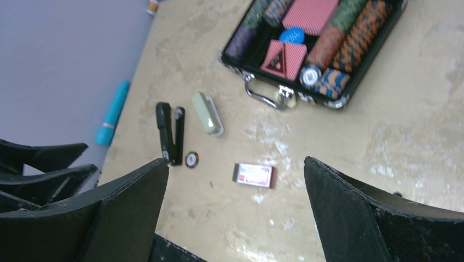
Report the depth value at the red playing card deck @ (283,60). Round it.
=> 45 cm.
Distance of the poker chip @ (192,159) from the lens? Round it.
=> 54 cm.
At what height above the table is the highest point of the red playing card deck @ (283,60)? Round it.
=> 3 cm.
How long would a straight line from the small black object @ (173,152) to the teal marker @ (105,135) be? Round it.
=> 35 cm.
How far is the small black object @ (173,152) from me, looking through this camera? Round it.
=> 54 cm.
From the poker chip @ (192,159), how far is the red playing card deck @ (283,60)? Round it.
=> 29 cm.
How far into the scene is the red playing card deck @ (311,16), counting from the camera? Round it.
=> 45 cm.
